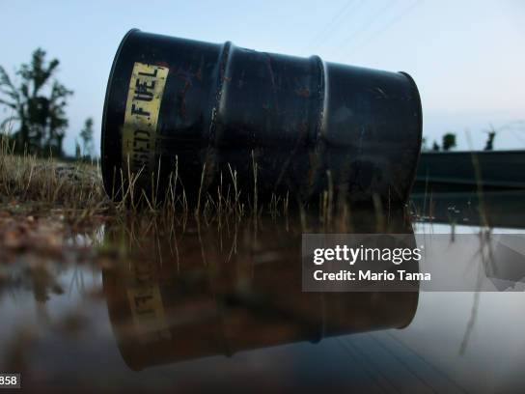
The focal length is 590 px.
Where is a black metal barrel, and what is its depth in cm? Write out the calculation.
Position in the image: (255, 123)
Edge pixels: (104, 108), (420, 140)
Size in the image = √((420 − 104)² + (140 − 108)²) = 318 px
Physical size ≈ 86.5 cm
Depth = focal length × physical size ÷ size in the image = 590 × 86.5 ÷ 318 = 160.5 cm
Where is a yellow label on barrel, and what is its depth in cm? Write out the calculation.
Position in the image: (142, 117)
Edge pixels: (134, 173), (150, 65)
Size in the image = √((150 − 134)² + (173 − 65)²) = 109 px
Physical size ≈ 28.8 cm
Depth = focal length × physical size ÷ size in the image = 590 × 28.8 ÷ 109 = 155.9 cm
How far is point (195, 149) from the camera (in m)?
1.58
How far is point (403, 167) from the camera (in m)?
1.69
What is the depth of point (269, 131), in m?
1.59
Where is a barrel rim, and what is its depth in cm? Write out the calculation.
Position in the image: (112, 134)
Edge pixels: (108, 194), (129, 30)
Size in the image = √((129 − 108)² + (194 − 30)²) = 165 px
Physical size ≈ 44.8 cm
Depth = focal length × physical size ÷ size in the image = 590 × 44.8 ÷ 165 = 160.2 cm
